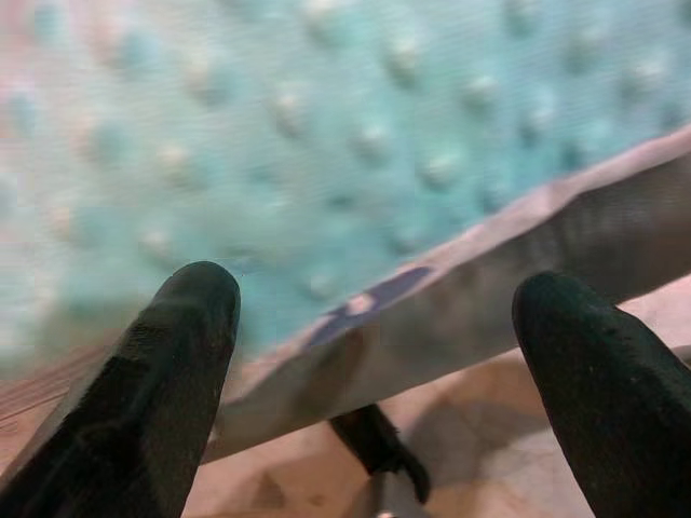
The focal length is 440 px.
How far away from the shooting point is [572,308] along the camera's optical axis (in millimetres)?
83

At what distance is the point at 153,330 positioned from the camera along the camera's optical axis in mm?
72

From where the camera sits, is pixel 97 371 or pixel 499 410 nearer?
pixel 97 371

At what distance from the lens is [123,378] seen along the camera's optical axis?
6.2cm

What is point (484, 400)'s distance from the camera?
0.621m

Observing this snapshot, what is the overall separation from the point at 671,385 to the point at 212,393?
0.076 meters

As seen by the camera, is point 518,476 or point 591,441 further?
point 518,476

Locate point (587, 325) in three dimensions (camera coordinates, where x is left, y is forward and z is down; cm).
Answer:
(-4.2, 7.7, 1.2)

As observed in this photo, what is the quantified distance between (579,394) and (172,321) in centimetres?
7.1

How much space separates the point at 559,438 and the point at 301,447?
0.625 m

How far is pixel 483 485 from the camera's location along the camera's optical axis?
0.622m

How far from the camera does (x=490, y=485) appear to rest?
0.622 metres

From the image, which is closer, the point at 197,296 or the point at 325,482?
the point at 197,296

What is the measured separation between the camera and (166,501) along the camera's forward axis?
0.217ft

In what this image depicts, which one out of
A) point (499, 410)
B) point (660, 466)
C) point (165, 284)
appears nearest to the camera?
point (660, 466)

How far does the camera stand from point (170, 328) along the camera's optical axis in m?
0.073

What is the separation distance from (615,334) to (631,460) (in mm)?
19

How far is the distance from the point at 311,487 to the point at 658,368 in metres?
0.672

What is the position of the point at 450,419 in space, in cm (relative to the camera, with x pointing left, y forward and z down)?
(-14.1, 62.4, 22.8)

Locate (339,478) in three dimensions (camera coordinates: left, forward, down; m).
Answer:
(0.017, 0.640, 0.320)

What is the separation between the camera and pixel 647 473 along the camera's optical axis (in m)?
0.062

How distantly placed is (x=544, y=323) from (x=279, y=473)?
2.159 ft

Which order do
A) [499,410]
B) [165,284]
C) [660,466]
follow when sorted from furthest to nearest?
[499,410]
[165,284]
[660,466]
